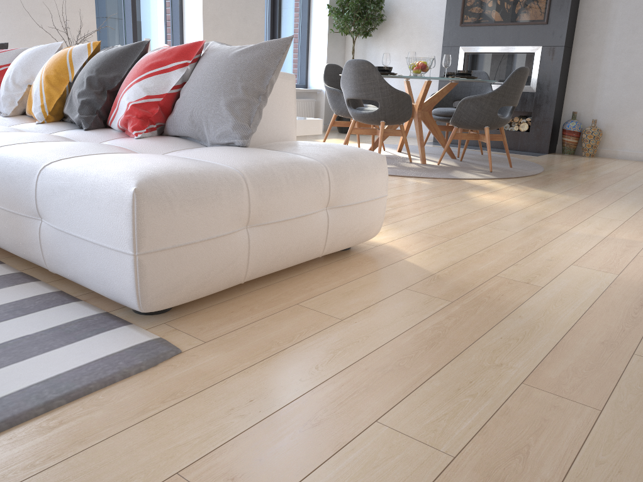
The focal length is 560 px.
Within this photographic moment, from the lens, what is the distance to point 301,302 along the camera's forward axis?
1.80 m

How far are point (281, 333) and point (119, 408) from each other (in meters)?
0.51

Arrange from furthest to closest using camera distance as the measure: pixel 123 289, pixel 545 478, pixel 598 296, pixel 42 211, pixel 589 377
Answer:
pixel 598 296 → pixel 42 211 → pixel 123 289 → pixel 589 377 → pixel 545 478

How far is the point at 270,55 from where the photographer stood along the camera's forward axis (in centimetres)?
214

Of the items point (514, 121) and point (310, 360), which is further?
point (514, 121)

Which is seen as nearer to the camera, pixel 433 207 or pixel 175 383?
pixel 175 383

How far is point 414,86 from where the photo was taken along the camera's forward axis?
780cm

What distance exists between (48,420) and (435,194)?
2985 millimetres

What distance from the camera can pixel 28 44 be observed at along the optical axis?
16.0 ft

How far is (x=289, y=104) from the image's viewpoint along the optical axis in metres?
2.53

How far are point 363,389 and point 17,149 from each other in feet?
4.72

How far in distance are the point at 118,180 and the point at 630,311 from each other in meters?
1.65

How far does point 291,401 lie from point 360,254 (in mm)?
1160

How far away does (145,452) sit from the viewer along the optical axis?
105cm

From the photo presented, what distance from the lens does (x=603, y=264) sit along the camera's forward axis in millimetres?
2346

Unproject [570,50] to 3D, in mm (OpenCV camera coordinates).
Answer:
(2886, -2202, 6455)

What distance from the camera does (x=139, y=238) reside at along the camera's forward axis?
1435mm

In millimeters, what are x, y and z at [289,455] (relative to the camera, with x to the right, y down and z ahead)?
(-61, 406, 1055)

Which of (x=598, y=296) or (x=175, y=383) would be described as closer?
(x=175, y=383)

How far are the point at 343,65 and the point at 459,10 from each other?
207 cm

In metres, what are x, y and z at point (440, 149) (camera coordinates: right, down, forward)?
(1.37, -1.06, 6.46)

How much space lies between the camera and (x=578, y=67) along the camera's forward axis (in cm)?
648

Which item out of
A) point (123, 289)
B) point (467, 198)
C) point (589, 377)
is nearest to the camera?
point (589, 377)
